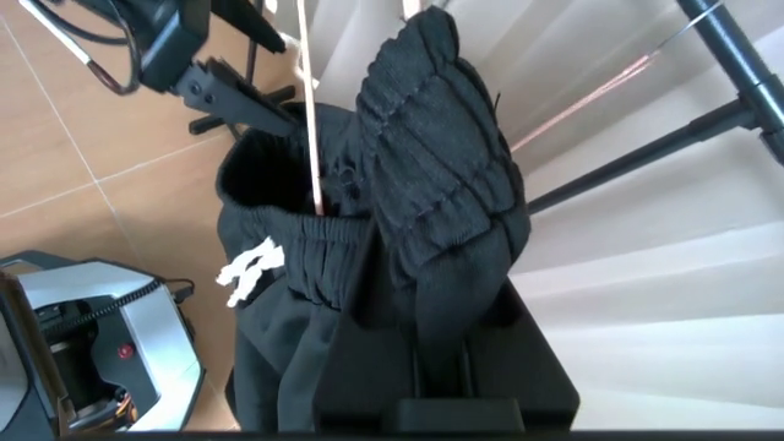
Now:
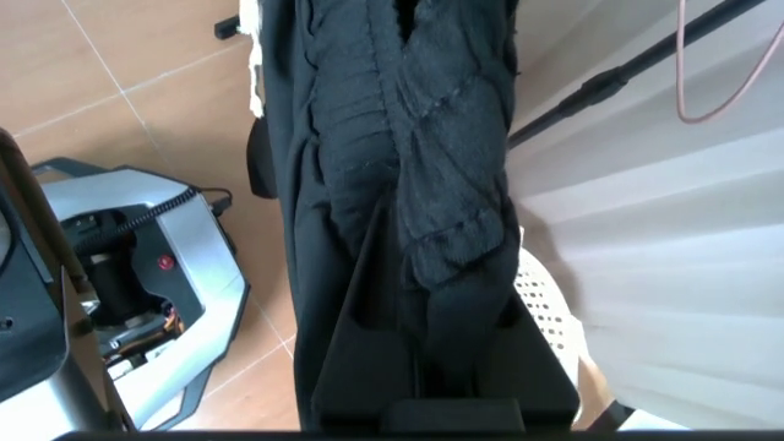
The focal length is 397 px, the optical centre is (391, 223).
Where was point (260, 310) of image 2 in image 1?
[214, 392]
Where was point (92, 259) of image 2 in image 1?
[51, 348]
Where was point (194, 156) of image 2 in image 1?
[160, 241]
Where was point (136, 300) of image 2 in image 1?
[90, 388]
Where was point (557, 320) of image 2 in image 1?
hidden
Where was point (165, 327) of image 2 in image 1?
[117, 413]
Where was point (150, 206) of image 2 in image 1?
[115, 297]
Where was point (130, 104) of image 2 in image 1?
[102, 192]
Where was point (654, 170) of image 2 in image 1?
[563, 270]
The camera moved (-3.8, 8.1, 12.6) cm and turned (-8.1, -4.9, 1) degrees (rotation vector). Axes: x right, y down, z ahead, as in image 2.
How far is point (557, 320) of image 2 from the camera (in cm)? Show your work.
Match in image 1: hidden, so can't triangulate
Estimated depth ~ 103.6 cm
